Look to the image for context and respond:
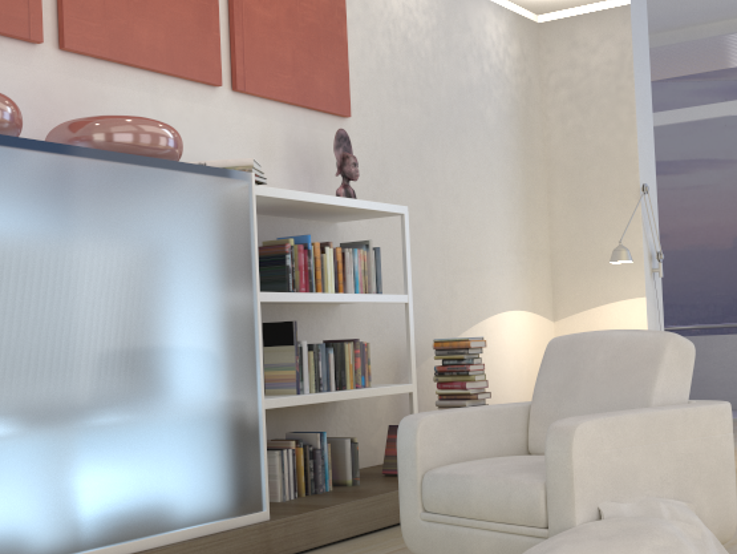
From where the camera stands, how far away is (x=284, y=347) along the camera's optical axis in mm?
5415

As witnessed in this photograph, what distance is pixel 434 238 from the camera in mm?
7348

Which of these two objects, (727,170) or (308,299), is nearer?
(308,299)

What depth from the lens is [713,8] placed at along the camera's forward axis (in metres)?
10.3

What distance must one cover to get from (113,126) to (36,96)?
22.7 inches

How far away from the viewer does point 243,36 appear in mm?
5803

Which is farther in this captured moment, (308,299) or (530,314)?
(530,314)

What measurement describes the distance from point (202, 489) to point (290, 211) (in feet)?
6.08

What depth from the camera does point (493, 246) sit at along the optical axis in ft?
26.3

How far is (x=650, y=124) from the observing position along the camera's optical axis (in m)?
8.71

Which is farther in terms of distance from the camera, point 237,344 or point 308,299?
point 308,299

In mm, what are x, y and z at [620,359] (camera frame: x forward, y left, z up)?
(4452, -947, -310)

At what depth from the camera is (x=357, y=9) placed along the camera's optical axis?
267 inches

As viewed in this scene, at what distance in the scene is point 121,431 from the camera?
4018 millimetres

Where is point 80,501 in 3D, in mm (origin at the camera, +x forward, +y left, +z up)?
(3835, 950, -740)

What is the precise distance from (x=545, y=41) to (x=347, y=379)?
412cm

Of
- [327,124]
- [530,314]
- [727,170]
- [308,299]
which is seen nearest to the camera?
[308,299]

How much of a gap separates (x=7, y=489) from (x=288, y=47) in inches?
126

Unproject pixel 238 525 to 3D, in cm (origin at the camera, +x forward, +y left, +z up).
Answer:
(450, 50, -96)

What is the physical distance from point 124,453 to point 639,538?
1733 mm

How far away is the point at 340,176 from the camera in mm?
6506

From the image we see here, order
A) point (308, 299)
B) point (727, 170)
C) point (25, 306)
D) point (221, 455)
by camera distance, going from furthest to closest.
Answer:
point (727, 170)
point (308, 299)
point (221, 455)
point (25, 306)

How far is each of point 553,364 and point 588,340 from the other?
7.4 inches
